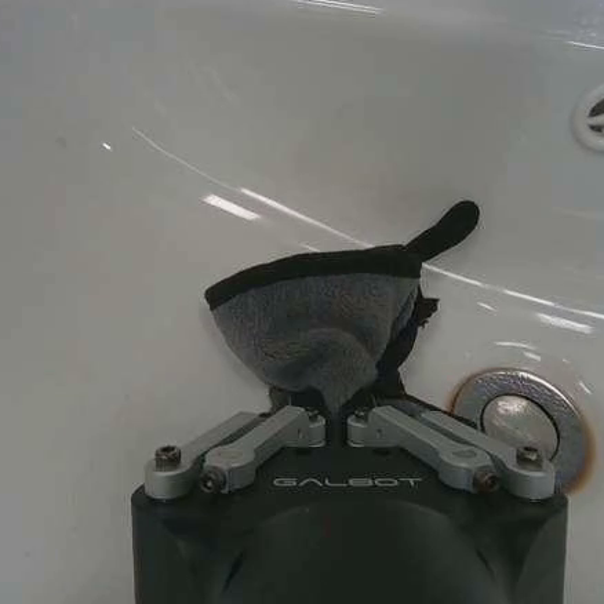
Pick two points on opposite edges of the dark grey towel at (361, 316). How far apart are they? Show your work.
True size ≈ 5.2 cm
Edges: (341, 251), (383, 386)
Apparent size = √((383 - 341)² + (386 - 251)²) = 141 px
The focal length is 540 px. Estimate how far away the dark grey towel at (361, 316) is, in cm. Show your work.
Distance from the camera = focal length · true size / apparent size = 540 · 5.2 / 141 = 19.9 cm
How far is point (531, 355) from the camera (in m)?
0.239
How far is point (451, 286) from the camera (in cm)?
24.9
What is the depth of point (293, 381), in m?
0.190
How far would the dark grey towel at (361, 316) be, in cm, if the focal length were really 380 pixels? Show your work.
Distance from the camera = focal length · true size / apparent size = 380 · 5.2 / 141 = 14.0 cm
